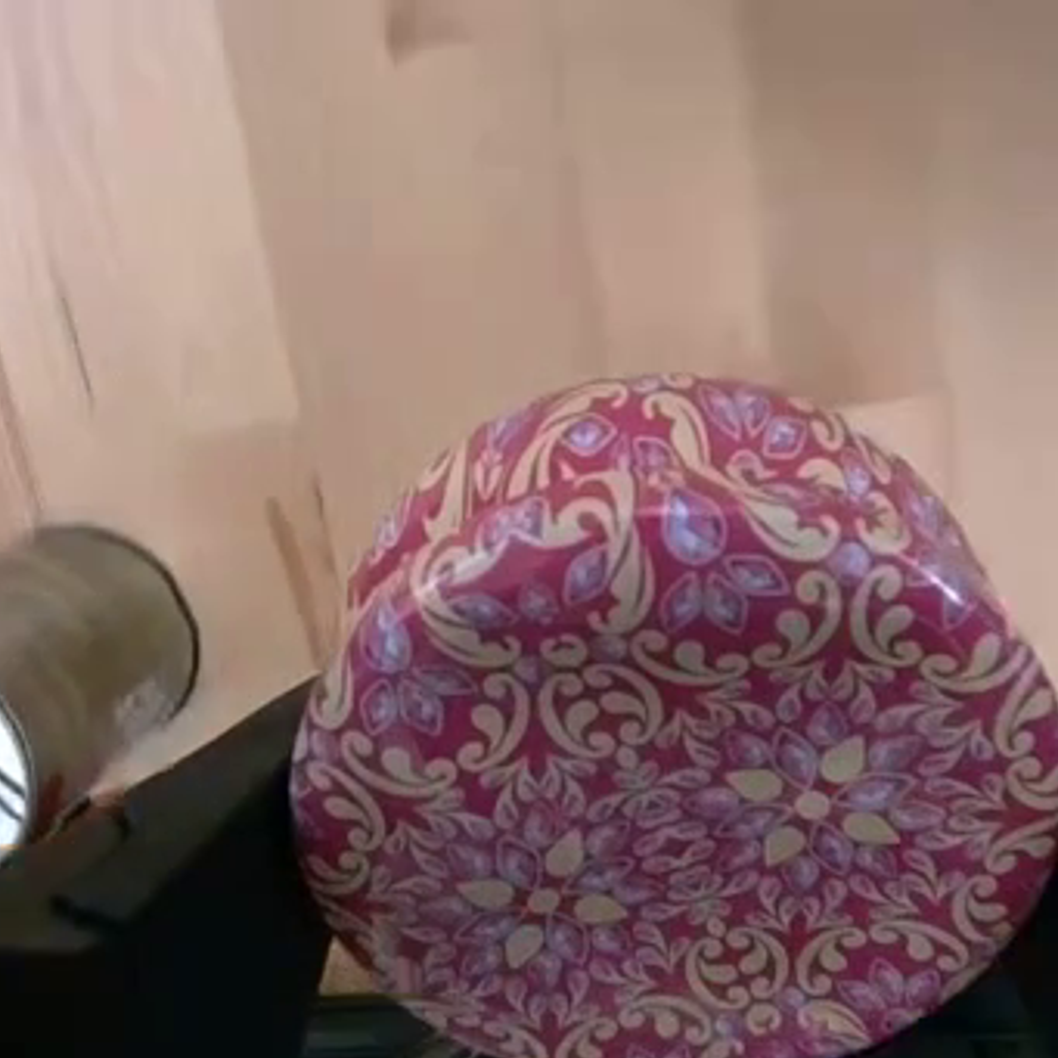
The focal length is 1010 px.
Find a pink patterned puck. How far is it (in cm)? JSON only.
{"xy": [684, 730], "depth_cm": 7.4}
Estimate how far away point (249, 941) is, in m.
0.08
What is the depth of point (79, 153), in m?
0.29
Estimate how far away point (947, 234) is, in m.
0.27
